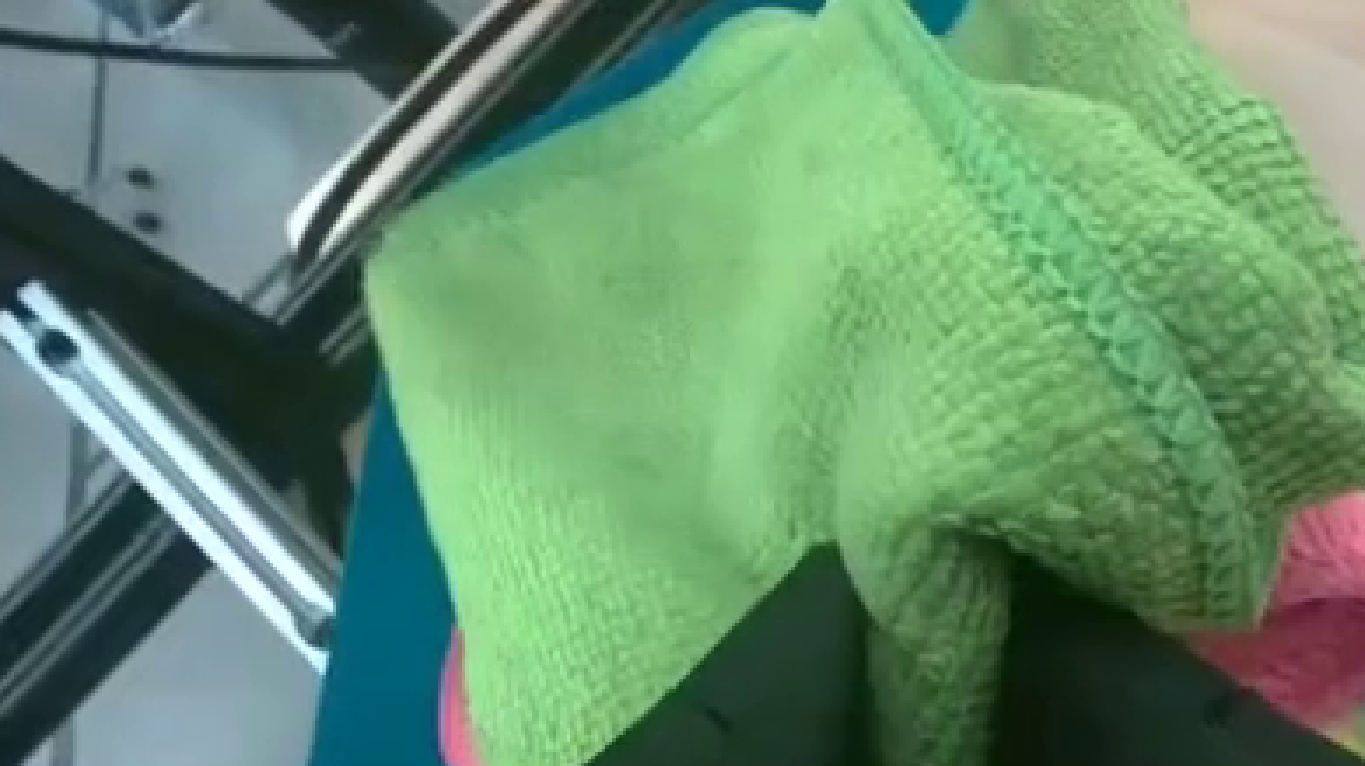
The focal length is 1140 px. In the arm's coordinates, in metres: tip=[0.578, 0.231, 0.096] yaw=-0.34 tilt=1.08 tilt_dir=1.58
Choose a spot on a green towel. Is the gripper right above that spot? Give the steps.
Green towel: pixel (922, 299)
Going straight down, the gripper lands at: (919, 584)
Gap right in the image ≈ 0.013 m
Gap up in the image ≈ 0.014 m
Image right, in the arm's axes = (cos(yaw), sin(yaw)) = (cos(-0.34), sin(-0.34)) = (0.943, -0.333)
Image up, in the arm's axes = (-sin(yaw), cos(yaw)) = (0.333, 0.943)
Move = gap right × image right + gap up × image up = 0.013 × (0.943, -0.333) + 0.014 × (0.333, 0.943) = (0.017, 0.009) m
Target = tip + move = (0.578, 0.231) + (0.017, 0.009) = (0.595, 0.240) m
Length of the move = √(0.017² + 0.009²) = 0.019 m
Lined up (within 0.02 m)? 0.019 < 0.02, so yes
